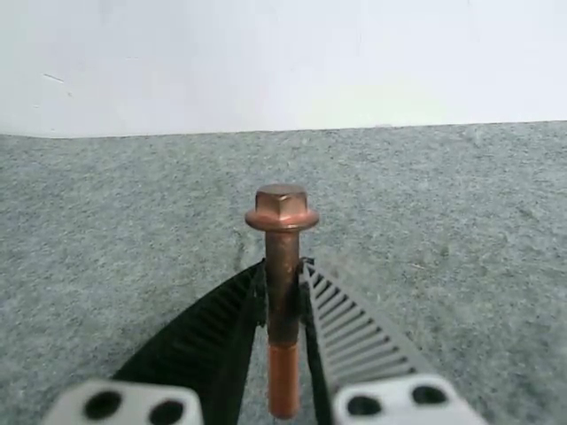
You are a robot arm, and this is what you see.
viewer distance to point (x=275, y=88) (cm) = 42.7
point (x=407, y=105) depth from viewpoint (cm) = 42.6
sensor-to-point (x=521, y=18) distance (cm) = 36.8
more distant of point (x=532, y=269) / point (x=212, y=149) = point (x=212, y=149)
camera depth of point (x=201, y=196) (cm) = 36.0
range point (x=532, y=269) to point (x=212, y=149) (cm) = 31.1
